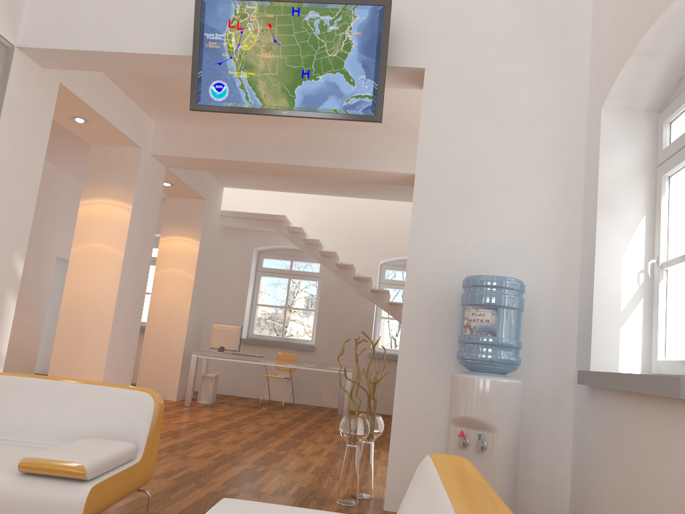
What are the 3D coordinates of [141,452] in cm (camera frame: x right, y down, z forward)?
(-95, 92, 279)

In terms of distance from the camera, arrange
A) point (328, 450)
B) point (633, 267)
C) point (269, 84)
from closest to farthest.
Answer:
1. point (633, 267)
2. point (269, 84)
3. point (328, 450)

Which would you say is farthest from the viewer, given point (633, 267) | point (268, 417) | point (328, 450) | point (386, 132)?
point (268, 417)

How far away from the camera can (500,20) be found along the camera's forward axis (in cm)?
421

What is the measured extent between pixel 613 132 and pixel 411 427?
2.24m

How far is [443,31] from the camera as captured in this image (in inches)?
167

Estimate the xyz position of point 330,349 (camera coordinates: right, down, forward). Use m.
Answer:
(-0.20, 1.61, 10.31)

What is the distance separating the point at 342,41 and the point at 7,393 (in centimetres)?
296

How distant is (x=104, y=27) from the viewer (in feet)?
14.9

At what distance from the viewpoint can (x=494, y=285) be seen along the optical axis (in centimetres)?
346

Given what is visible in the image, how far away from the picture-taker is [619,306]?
350 cm

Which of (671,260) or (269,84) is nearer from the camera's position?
(671,260)

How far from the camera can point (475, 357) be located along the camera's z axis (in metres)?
3.43

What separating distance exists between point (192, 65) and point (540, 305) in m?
2.92

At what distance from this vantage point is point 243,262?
10743mm

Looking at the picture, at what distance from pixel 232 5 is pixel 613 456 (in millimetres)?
3692

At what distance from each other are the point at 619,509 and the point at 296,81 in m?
3.22

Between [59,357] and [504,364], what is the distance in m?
5.08

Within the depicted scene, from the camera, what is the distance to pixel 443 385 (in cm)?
382

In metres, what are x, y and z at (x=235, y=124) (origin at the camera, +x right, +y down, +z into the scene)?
(-1.23, -1.53, 6.83)

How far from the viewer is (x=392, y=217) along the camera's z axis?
10596 millimetres

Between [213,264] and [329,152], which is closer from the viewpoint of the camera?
[329,152]

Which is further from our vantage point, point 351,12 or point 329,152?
point 329,152
